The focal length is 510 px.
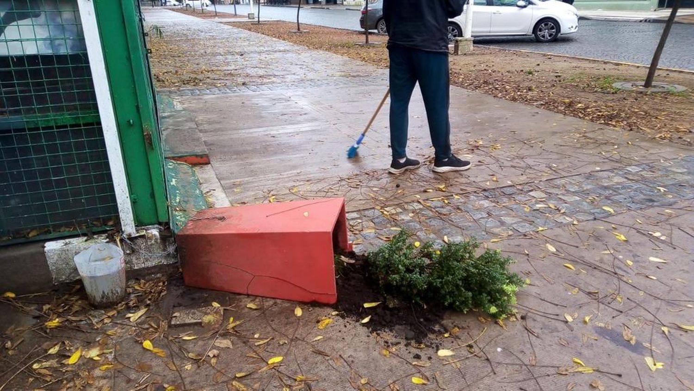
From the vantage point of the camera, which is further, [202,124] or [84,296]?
[202,124]

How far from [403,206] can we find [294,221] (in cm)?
144

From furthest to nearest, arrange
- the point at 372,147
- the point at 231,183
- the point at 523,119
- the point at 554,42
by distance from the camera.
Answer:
the point at 554,42, the point at 523,119, the point at 372,147, the point at 231,183

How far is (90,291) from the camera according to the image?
267 centimetres

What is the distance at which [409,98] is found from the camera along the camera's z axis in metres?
4.59

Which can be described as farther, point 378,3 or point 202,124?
point 378,3

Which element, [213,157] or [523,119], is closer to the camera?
[213,157]

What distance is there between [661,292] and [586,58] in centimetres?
1032

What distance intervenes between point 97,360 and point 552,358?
2.11 meters

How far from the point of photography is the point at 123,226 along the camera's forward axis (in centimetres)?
283

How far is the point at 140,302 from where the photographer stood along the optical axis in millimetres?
2773

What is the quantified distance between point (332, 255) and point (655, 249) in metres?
2.18

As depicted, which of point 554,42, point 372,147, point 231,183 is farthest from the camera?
point 554,42

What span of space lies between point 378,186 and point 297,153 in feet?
3.90

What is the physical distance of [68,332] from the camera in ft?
8.29

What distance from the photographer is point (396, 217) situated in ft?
12.5

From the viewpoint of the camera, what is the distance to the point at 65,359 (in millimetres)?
2352

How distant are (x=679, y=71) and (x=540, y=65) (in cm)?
253

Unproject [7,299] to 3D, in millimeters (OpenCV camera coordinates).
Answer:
(-1834, 560, 2744)

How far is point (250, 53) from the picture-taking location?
13820 mm

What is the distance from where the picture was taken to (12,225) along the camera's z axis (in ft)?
9.01

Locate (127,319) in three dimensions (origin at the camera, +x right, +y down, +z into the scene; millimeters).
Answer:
(-1133, 643, 2631)

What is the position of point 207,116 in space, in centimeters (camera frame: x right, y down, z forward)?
(-183, -103, 669)
